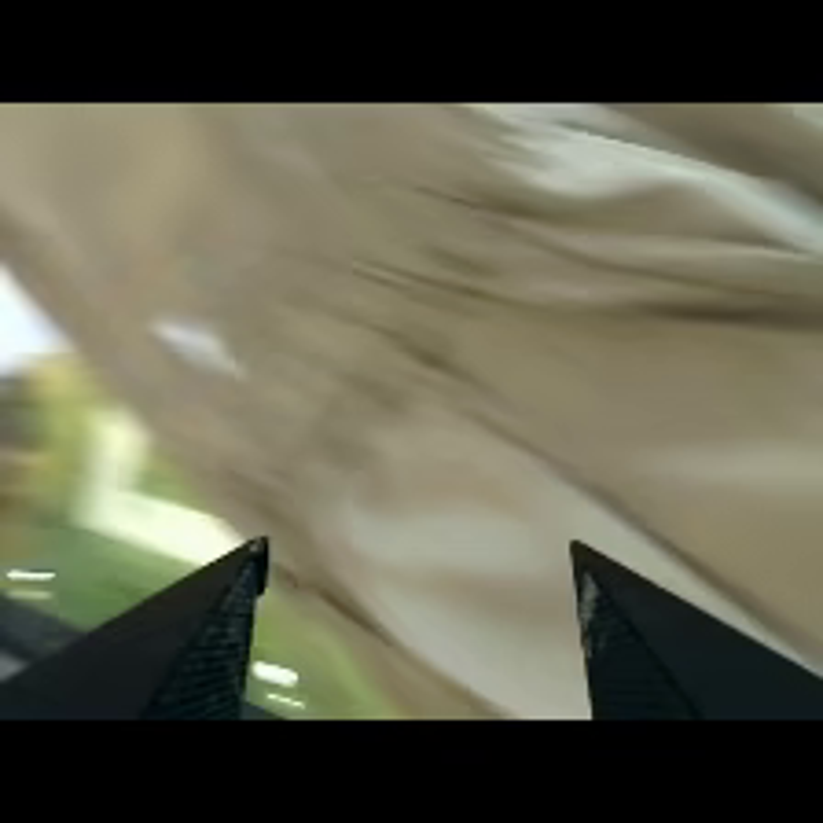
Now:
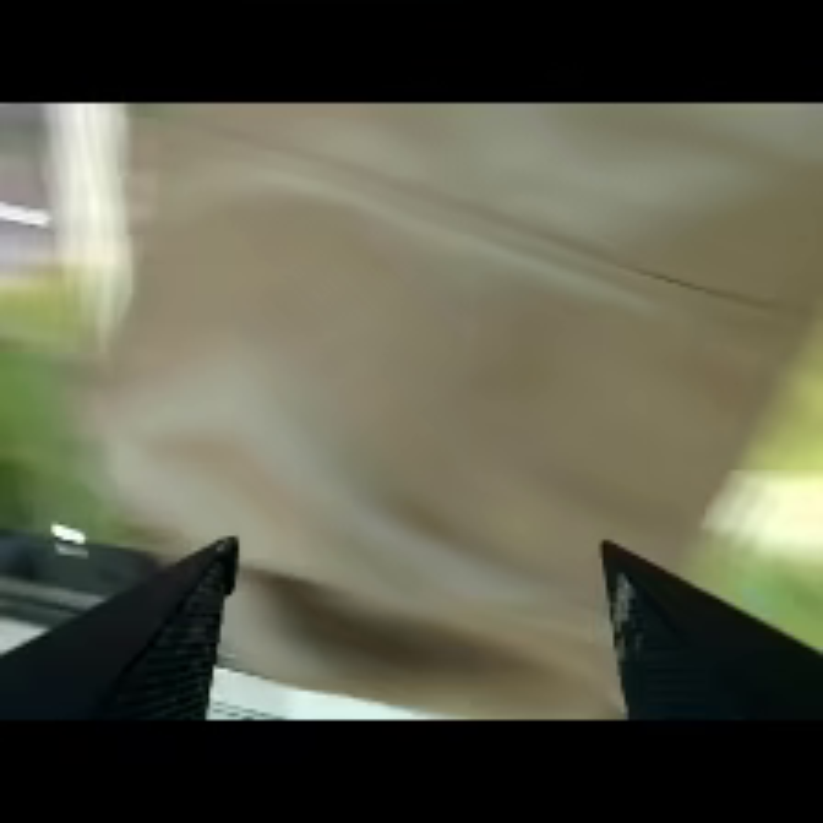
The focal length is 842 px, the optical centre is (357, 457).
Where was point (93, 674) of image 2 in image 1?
on the gripper
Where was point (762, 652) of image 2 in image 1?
on the gripper
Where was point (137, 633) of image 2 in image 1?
on the gripper
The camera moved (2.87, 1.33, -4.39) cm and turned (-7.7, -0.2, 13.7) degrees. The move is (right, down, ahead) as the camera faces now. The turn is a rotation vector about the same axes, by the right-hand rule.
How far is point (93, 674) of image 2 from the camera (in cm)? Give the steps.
Match in image 1: it moves with the camera, so can't triangulate
Depth ≈ 11.6 cm
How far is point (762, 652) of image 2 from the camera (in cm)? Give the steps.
Match in image 1: it moves with the camera, so can't triangulate
Depth ≈ 12.1 cm
